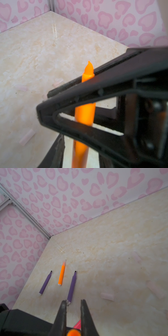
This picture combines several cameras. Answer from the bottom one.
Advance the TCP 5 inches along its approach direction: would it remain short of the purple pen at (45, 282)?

Yep.

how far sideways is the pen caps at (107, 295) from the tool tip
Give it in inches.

4.2 inches to the right.

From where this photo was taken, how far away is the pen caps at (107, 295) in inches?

11.0 inches.

